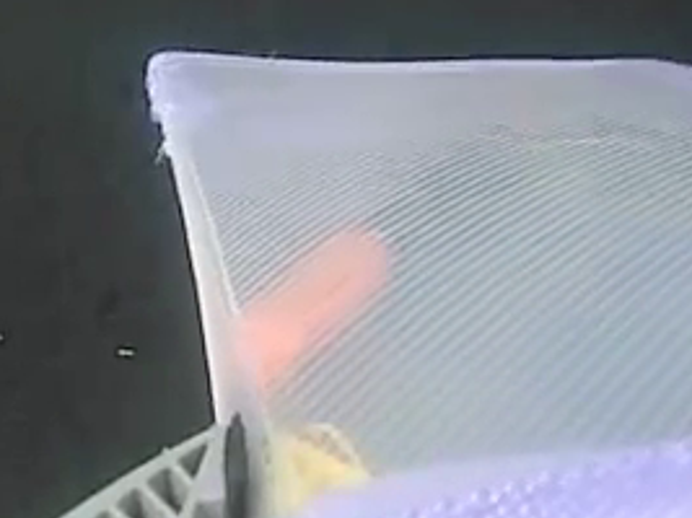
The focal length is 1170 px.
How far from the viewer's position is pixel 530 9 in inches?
12.31

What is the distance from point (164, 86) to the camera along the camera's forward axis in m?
0.303

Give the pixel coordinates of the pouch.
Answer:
[646,304]

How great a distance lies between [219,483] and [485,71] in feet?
0.689

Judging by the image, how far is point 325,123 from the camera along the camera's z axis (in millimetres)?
275

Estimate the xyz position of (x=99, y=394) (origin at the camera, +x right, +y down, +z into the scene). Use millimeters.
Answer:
(-63, 35, 301)

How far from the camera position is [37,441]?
11.79 inches

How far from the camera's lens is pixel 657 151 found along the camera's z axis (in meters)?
0.266

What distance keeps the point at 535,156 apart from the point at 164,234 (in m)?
0.102

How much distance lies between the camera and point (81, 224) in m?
0.307

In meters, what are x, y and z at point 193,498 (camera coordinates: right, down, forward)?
(-0.015, 0.023, 0.112)

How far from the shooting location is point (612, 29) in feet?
1.023

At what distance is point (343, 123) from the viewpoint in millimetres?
275
